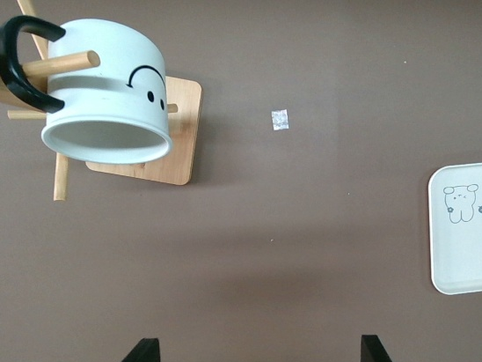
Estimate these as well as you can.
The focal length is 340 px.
Would the cup survive a crop that discards the left half of the image?
No.
If the image is split into two equal columns numbered 0 and 1 from the left, which holds the cup, column 0 or column 1?
Column 0.
